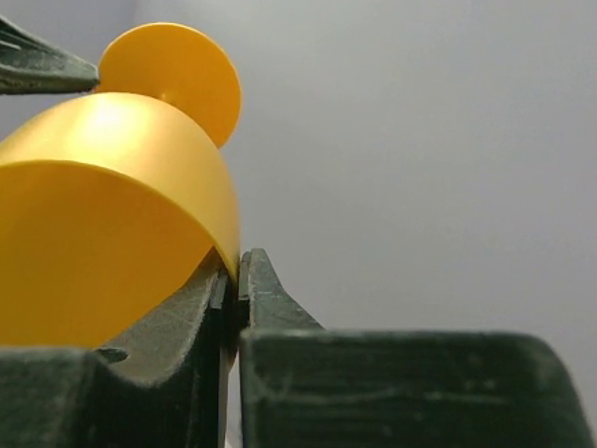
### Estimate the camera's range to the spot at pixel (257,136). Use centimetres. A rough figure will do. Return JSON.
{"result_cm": 71}

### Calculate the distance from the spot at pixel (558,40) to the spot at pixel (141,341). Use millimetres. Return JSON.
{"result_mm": 624}

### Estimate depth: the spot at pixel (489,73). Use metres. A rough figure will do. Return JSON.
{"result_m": 0.61}

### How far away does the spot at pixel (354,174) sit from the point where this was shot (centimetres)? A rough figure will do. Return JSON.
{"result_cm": 66}

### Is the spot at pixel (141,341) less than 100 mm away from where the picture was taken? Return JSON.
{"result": true}

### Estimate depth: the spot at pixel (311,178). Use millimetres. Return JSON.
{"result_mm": 681}

